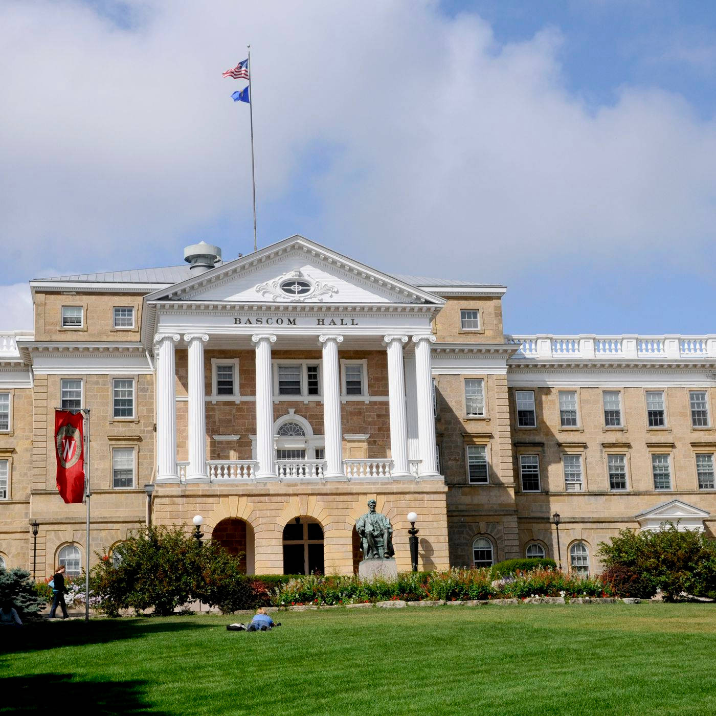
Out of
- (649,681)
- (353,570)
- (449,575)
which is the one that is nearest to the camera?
(649,681)

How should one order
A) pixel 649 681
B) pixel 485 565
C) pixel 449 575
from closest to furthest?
pixel 649 681 < pixel 449 575 < pixel 485 565

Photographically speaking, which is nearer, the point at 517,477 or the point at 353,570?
the point at 353,570

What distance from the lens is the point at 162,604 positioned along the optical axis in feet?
106

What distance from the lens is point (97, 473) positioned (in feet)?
169

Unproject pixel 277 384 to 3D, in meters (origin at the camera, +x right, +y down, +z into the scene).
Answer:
(-3.57, 1.17, 50.78)

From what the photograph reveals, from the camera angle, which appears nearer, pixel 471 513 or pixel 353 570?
pixel 353 570

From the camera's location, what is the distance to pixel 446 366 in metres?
55.1

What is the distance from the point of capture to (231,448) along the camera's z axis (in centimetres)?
4962

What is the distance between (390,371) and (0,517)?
1893 cm

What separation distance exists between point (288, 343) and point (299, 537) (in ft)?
27.9

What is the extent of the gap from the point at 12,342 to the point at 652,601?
1287 inches

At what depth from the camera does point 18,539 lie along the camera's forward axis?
51406 millimetres

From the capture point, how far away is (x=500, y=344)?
181ft

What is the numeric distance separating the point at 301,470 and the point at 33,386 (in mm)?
13931

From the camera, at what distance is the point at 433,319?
54281 mm

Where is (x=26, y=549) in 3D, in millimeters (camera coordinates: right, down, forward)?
(-14770, 8520, 51094)

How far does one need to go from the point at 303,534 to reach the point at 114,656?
27.7 meters

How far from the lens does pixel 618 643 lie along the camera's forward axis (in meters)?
23.2

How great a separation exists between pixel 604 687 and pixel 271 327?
30.8 meters

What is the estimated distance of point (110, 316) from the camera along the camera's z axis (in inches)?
2095

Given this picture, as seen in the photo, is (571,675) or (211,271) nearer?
(571,675)

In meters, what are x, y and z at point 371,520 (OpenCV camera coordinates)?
(0.47, 5.85, 41.12)
